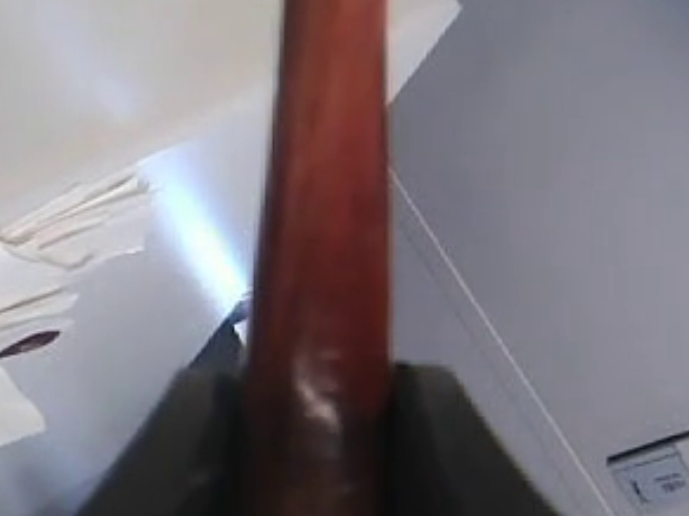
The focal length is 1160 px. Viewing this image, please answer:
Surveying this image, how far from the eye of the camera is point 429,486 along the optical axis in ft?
0.31

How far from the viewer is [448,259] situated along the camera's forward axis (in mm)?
1606

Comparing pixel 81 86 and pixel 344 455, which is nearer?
pixel 344 455

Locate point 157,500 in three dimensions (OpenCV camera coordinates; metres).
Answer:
(-0.014, 0.018, 0.090)

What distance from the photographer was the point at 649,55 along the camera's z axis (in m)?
1.05

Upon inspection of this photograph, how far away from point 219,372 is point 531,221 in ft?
4.21

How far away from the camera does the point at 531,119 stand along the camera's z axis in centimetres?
125.8

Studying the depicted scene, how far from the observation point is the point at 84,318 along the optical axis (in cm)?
79.0

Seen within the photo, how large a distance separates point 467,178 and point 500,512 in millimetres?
1368

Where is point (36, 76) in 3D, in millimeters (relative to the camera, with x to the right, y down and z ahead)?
(-116, -68, 433)

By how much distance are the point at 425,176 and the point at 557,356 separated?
28.4 centimetres

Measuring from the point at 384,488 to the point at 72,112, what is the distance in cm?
39.8

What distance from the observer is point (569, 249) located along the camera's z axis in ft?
4.41

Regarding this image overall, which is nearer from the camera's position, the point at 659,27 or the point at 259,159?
the point at 259,159

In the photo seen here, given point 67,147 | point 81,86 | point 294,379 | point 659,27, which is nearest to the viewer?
point 294,379

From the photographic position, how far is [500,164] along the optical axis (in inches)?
53.71

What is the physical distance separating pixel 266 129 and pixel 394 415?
0.55 meters

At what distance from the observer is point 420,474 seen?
9.7 cm

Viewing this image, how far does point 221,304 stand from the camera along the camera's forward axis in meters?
1.08

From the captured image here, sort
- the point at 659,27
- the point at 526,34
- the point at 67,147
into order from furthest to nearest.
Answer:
the point at 526,34
the point at 659,27
the point at 67,147

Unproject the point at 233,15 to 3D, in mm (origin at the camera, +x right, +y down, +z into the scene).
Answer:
(-48, -104, 492)

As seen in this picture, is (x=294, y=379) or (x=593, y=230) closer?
(x=294, y=379)

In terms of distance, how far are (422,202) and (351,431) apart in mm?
1476
